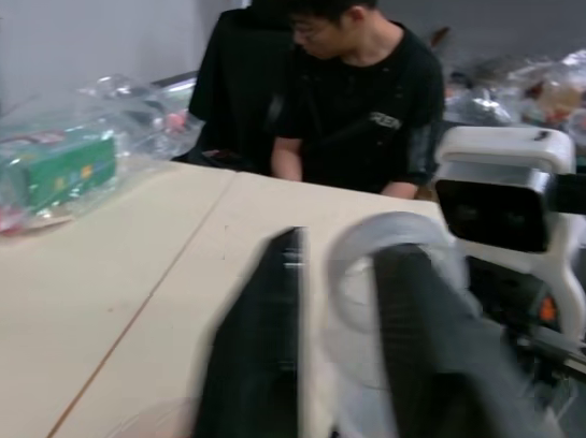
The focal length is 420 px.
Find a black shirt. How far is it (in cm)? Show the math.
Pixel: (353, 100)
Edge pixels: (276, 128), (443, 102)
Size in pixels = sqrt((443 - 276)^2 + (128 - 102)^2) = 169 px
Real size: about 36.9 cm
Distance from the camera = focal length * real size / size in pixels = 420 * 36.9 / 169 = 91.7 cm
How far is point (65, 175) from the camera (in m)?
0.508
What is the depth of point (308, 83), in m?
0.916
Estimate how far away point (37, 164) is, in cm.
46.6
